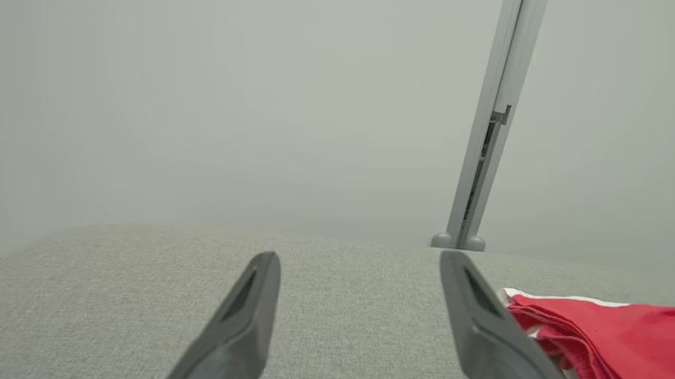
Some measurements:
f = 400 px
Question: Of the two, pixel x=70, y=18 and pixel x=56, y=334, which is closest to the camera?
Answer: pixel x=56, y=334

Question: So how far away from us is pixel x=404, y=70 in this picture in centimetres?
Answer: 71 centimeters

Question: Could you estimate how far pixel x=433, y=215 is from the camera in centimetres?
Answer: 80 centimeters

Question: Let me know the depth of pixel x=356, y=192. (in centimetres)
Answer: 78 centimeters

